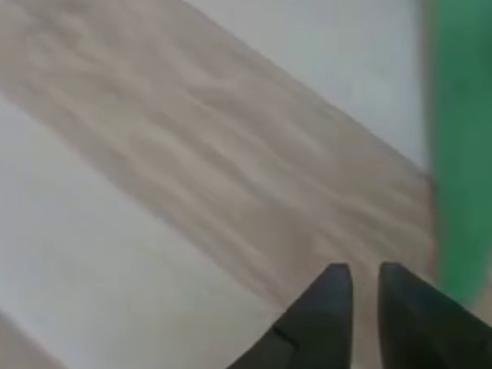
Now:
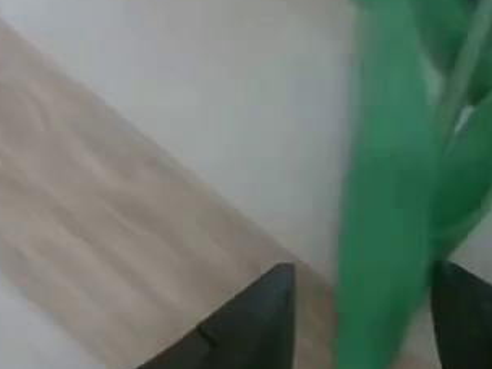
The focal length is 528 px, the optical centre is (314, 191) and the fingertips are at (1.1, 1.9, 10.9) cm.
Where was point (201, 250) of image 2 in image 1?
[293, 140]
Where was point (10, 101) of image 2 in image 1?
[104, 10]
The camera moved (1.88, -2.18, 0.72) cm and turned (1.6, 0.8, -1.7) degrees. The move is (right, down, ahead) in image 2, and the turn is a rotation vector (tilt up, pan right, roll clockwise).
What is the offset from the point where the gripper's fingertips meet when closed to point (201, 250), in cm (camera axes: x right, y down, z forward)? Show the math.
In image 1: (293, 140)
Lens distortion: small
Corrected for the turn = (293, 140) rotated by (-1.6, -0.8, 1.7) degrees = (287, 154)
Shift in y = 154 − 250 = -96 px
Pixels from centre = 154 − 191 = -37 px
Depth = (focal length × move down − pixels from centre × move ahead) ÷ shift = (528 × (-2.18) − (-37) × 0.72) ÷ (-96) = (-1151.04 − (-26.64)) ÷ (-96) = -1124.4 ÷ (-96) = 11.7 cm
Right of the camera = (x − centre x) × depth ÷ focal length = (201 − 314) × 11.7 ÷ 528 = -2.5 cm
Down from the camera = (y − centre y) × depth ÷ focal length = (250 − 191) × 11.7 ÷ 528 = 1.3 cm
Offset = (right, down, depth) − fingertips = (-2.5, 1.3, 11.7) − (1.1, 1.9, 10.9) = (-3.6, -0.6, 0.8) cm
Between the fingers? maybe
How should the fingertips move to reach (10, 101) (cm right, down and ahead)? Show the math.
In image 1: (104, 10)
Lens distortion: small
Corrected for the turn = (104, 10) rotated by (-1.6, -0.8, 1.7) degrees = (103, 19)
Shift in x = 103 − 10 = 93 px
Pixels from centre = 103 − 314 = -211 px
Depth = (focal length × move right − pixels from centre × move ahead) ÷ shift = (528 × 1.88 − (-211) × 0.72) ÷ 93 = (992.64 − (-151.92)) ÷ 93 = 1144.56 ÷ 93 = 12.3 cm
Right of the camera = (x − centre x) × depth ÷ focal length = (10 − 314) × 12.3 ÷ 528 = -7.1 cm
Down from the camera = (y − centre y) × depth ÷ focal length = (101 − 191) × 12.3 ÷ 528 = -2.1 cm
Offset = (right, down, depth) − fingertips = (-7.1, -2.1, 12.3) − (1.1, 1.9, 10.9) = (-8.2, -4.0, 1.4) cm
Between the fingers? no
